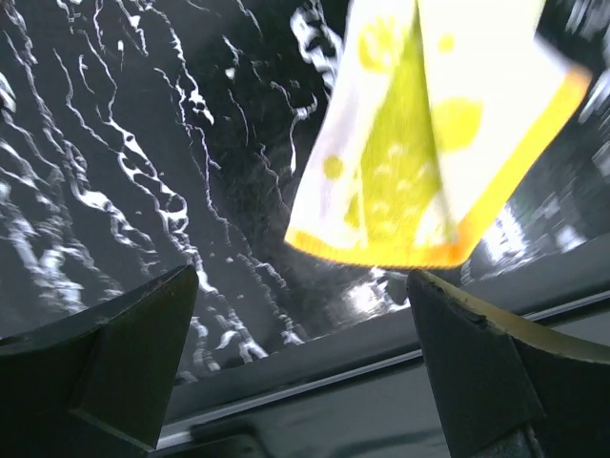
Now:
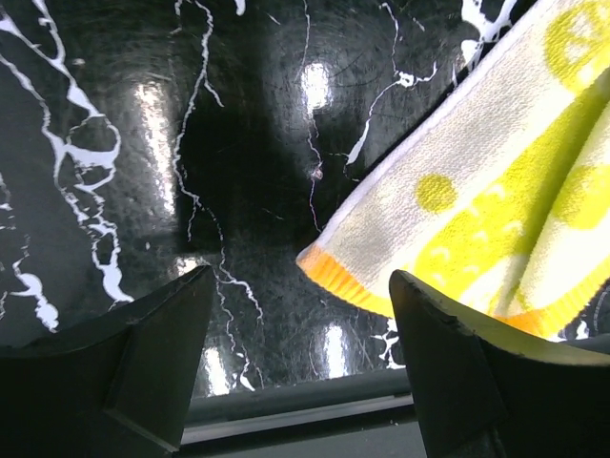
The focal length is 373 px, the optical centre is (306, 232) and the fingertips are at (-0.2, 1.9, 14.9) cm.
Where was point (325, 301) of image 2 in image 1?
[318, 263]
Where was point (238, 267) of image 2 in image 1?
[260, 254]
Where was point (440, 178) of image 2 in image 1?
[332, 157]
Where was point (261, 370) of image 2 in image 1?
[301, 325]
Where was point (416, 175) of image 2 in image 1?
[321, 161]
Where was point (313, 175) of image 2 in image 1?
[276, 185]
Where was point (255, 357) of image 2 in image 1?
[293, 316]
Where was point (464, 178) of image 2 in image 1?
[343, 151]
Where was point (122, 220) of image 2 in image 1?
[197, 243]
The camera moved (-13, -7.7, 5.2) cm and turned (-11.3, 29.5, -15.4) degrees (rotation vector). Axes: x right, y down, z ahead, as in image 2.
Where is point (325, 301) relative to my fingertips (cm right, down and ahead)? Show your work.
Same point in image 1: (318, 263)
Lens distortion: small
Without the rotation = (318, 263) rotated by (11.3, -29.5, 15.4) degrees = (113, 161)
Parallax in x = 113 − 325 = -212 px
Pixels from centre = 113 − 306 = -193 px
Depth = (focal length × move right − pixels from centre × move ahead) ÷ parallax = (373 × (-13) − (-193) × 5.2) ÷ (-212) = (-4849 − (-1003.6)) ÷ (-212) = -3845.4 ÷ (-212) = 18.1 cm
Right of the camera = (x − centre x) × depth ÷ focal length = (325 − 306) × 18.1 ÷ 373 = 0.9 cm
Down from the camera = (y − centre y) × depth ÷ focal length = (301 − 232) × 18.1 ÷ 373 = 3.3 cm
Offset = (right, down, depth) − fingertips = (0.9, 3.3, 18.1) − (-0.2, 1.9, 14.9) = (1.1, 1.4, 3.2) cm
Would closing now pinch that exact spot? no
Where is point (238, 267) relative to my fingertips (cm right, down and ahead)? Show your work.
Same point in image 1: (260, 254)
Lens distortion: small
Without the rotation = (260, 254) rotated by (11.3, -29.5, 15.4) degrees = (35, 128)
Parallax in x = 35 − 238 = -203 px
Pixels from centre = 35 − 306 = -271 px
Depth = (focal length × move right − pixels from centre × move ahead) ÷ parallax = (373 × (-13) − (-271) × 5.2) ÷ (-203) = (-4849 − (-1409.2)) ÷ (-203) = -3439.8 ÷ (-203) = 16.9 cm
Right of the camera = (x − centre x) × depth ÷ focal length = (238 − 306) × 16.9 ÷ 373 = -3.1 cm
Down from the camera = (y − centre y) × depth ÷ focal length = (267 − 232) × 16.9 ÷ 373 = 1.6 cm
Offset = (right, down, depth) − fingertips = (-3.1, 1.6, 16.9) − (-0.2, 1.9, 14.9) = (-2.9, -0.3, 2.0) cm
Would closing now pinch that exact spot? no
